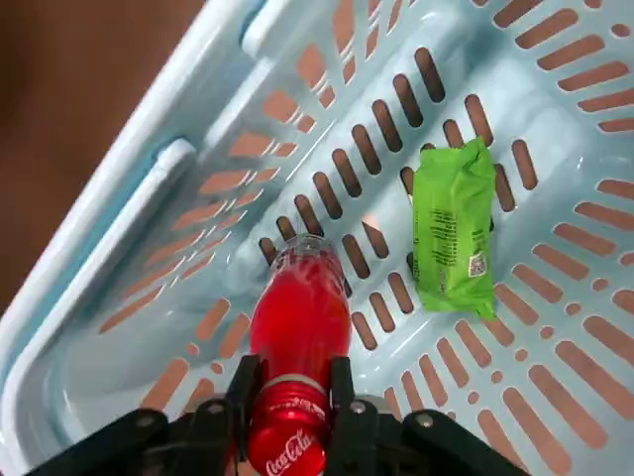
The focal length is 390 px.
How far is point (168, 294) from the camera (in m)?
0.22
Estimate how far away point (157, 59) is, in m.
0.27
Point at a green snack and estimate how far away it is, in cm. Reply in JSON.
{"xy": [455, 241], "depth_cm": 24.0}
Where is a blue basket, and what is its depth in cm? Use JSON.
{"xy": [130, 203], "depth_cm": 11.2}
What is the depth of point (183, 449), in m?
0.08
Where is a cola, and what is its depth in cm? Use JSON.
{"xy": [298, 328], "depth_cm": 15.5}
